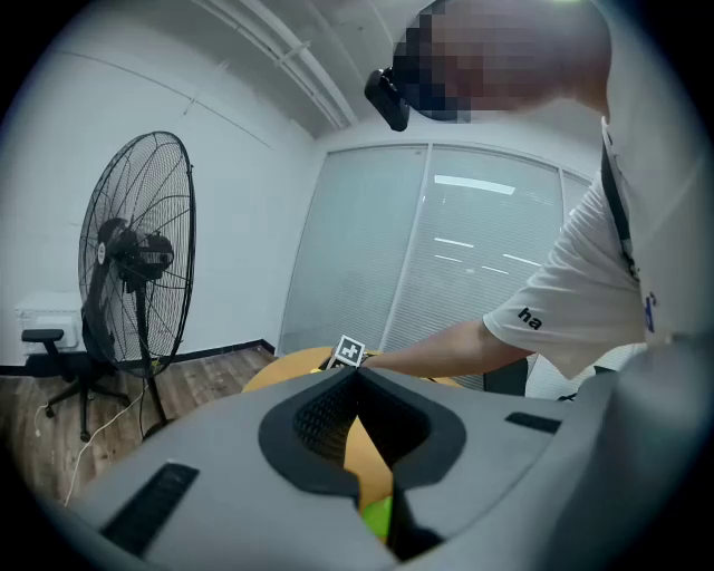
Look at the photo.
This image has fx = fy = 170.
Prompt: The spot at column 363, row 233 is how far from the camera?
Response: 1.34 m

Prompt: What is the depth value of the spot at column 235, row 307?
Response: 1.43 m

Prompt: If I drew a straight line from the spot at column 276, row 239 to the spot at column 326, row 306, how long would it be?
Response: 0.86 m

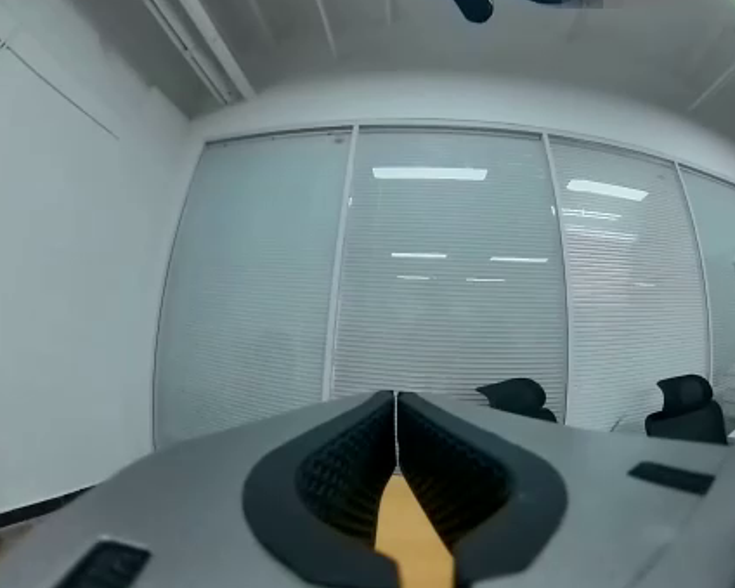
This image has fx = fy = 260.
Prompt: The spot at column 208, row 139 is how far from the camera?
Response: 1.47 m

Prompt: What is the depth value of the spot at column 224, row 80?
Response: 1.33 m

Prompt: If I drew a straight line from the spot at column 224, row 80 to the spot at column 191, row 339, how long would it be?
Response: 1.65 m

